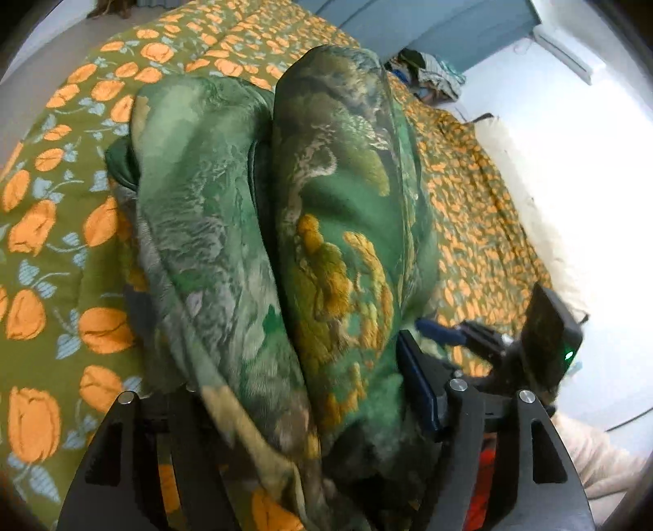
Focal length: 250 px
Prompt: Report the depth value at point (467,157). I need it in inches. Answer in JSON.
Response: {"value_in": 46.9}

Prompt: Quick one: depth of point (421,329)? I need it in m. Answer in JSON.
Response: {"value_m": 0.230}

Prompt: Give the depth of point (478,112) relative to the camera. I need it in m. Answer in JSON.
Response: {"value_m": 1.567}

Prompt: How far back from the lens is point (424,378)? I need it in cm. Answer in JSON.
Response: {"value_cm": 8.0}

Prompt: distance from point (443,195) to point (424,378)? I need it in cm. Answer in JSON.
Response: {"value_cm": 75.8}

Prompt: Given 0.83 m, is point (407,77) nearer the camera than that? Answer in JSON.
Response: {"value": false}

